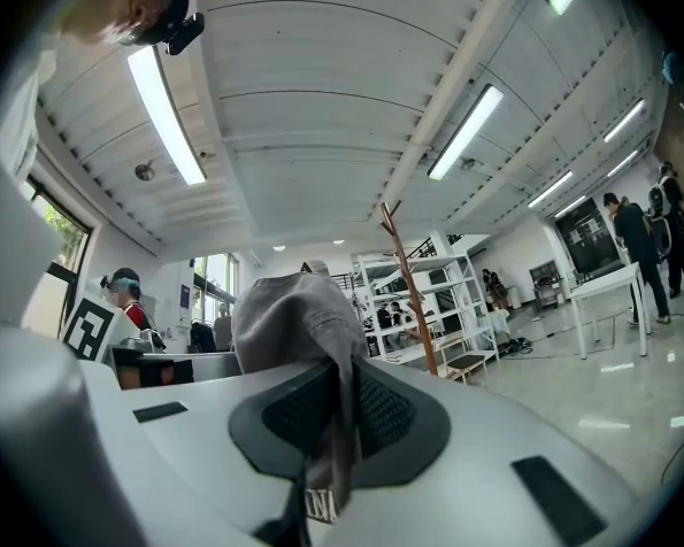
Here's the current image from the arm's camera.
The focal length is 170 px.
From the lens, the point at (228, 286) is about 5.78m away.
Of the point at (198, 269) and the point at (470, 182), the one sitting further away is the point at (198, 269).
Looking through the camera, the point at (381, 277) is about 2.85m away.
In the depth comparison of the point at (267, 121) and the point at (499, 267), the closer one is the point at (267, 121).
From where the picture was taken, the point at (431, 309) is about 4.96m away.
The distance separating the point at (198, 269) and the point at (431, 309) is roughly 6.90m.
